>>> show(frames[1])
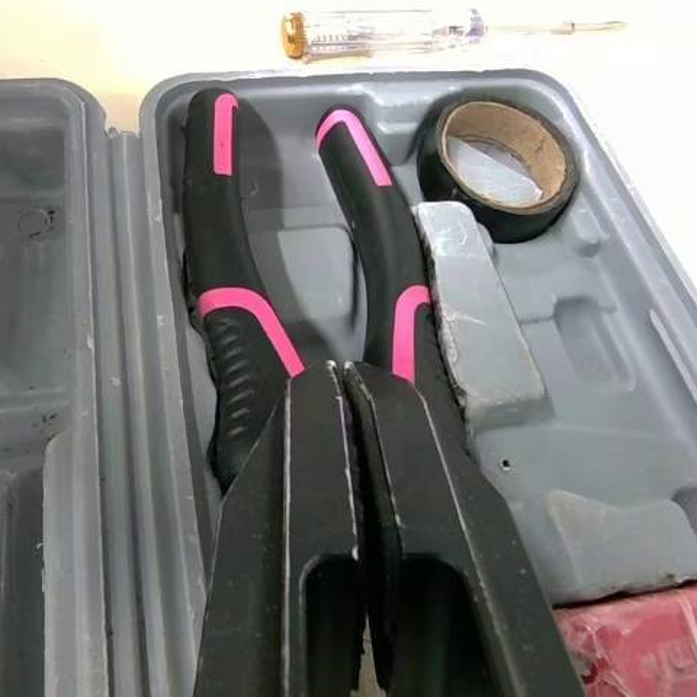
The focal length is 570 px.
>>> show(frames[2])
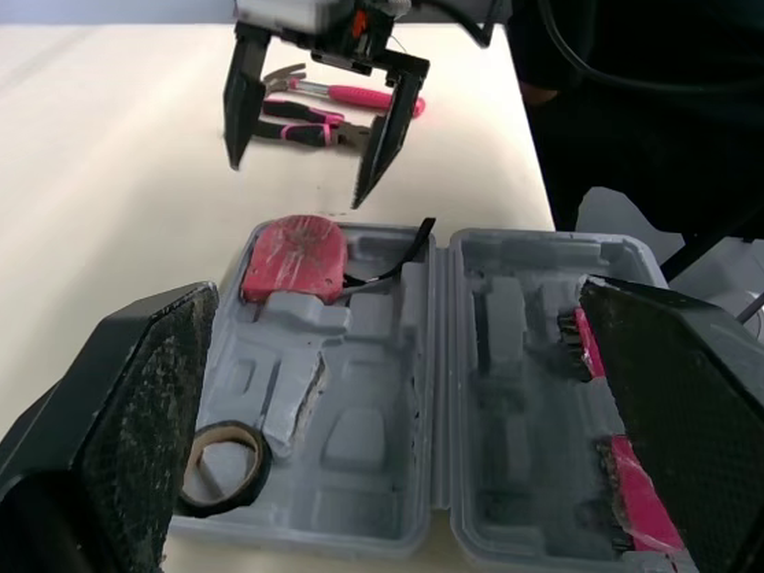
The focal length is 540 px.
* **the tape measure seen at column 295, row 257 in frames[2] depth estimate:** 12.2 inches.
